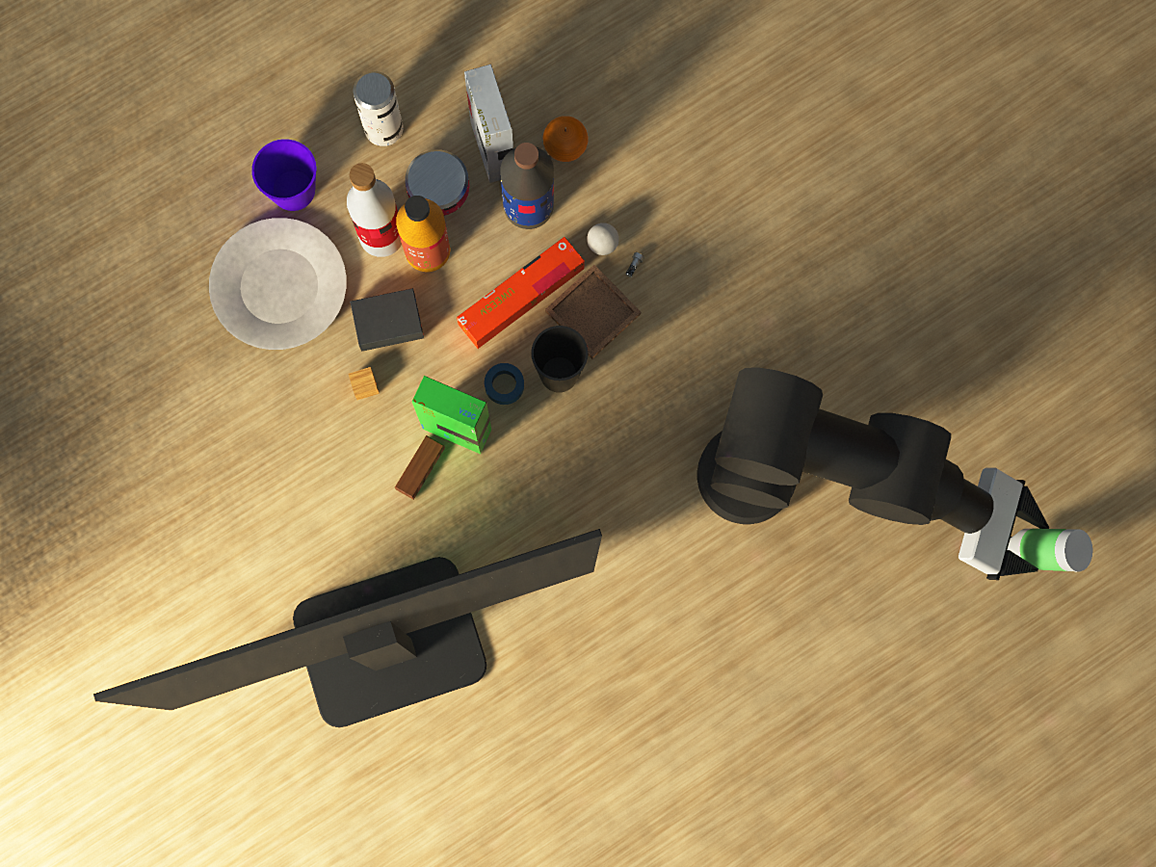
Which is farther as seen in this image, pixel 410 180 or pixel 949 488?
pixel 410 180

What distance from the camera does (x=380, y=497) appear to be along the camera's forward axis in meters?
2.087

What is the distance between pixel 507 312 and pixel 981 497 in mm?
649

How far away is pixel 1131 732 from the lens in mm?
2043

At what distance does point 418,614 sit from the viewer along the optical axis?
181.4 cm

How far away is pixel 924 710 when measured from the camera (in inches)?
80.47

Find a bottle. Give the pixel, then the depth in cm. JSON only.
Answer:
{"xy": [1053, 548], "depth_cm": 195.7}

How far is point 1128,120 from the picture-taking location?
2208 mm

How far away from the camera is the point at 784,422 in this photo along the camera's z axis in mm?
1751

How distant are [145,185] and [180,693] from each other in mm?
739

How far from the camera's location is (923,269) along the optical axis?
2.161 m

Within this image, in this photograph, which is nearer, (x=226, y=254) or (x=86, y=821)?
(x=86, y=821)

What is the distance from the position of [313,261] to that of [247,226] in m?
0.100

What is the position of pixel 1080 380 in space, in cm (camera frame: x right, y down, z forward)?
(67.1, -7.0, 213.3)

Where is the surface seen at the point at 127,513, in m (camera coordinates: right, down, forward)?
(-0.585, 0.105, 2.077)

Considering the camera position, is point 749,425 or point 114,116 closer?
point 749,425

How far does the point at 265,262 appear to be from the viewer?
214.3 cm

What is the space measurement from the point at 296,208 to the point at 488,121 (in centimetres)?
31.2

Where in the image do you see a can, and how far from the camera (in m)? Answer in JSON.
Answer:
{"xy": [378, 108], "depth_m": 2.055}
